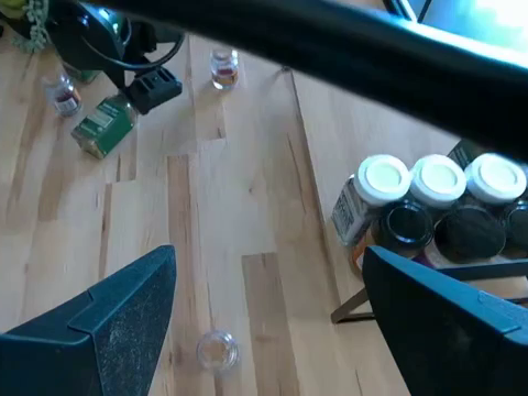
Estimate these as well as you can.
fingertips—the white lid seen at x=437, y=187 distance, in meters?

Roughly 0.247 meters

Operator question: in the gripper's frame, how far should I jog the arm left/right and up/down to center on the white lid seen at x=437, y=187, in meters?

Right: 0.157 meters and down: 0.039 meters

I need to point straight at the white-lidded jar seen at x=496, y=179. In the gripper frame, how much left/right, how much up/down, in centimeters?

Right: 20.9 centimeters and down: 3.4 centimeters

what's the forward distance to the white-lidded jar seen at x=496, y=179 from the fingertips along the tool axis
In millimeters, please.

Roughly 191 millimeters

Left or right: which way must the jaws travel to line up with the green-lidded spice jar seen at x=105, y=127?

Left

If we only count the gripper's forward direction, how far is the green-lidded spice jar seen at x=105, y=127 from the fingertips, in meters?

Roughly 0.395 meters

